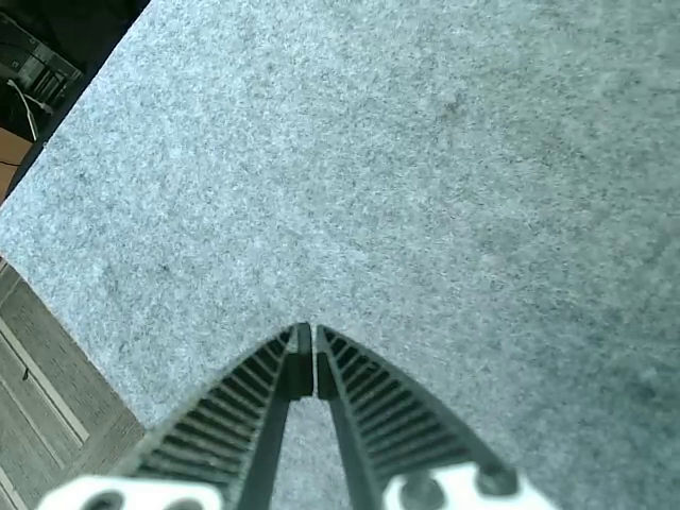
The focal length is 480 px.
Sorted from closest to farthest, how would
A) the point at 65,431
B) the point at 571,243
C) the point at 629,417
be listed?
1. the point at 629,417
2. the point at 571,243
3. the point at 65,431

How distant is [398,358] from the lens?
0.801 ft

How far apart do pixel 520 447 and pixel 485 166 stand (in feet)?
0.45

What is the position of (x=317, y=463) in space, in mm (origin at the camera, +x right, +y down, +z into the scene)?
(-11, 107, 246)

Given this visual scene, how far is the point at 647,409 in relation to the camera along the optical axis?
0.670 feet

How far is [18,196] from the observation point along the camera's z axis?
0.36 meters

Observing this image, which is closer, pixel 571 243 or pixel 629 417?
pixel 629 417

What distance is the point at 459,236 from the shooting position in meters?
0.25

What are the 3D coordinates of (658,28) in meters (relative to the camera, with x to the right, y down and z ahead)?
(0.159, -0.113, 0.237)

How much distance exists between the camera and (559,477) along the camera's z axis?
210 millimetres

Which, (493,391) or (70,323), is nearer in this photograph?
(493,391)

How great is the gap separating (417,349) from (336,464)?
71mm

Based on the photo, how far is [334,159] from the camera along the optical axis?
0.28m

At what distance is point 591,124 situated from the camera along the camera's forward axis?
0.24m

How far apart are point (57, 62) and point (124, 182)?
1206 mm

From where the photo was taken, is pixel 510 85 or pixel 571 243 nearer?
pixel 571 243

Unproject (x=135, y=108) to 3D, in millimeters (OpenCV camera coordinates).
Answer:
(-144, -104, 343)

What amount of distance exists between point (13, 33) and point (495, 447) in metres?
1.45

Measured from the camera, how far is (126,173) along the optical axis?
332 mm

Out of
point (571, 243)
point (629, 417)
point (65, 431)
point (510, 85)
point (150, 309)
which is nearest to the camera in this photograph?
point (629, 417)

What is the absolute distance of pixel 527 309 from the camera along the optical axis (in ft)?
0.75

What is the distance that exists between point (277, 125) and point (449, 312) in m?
0.16

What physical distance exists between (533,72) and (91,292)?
0.30 metres
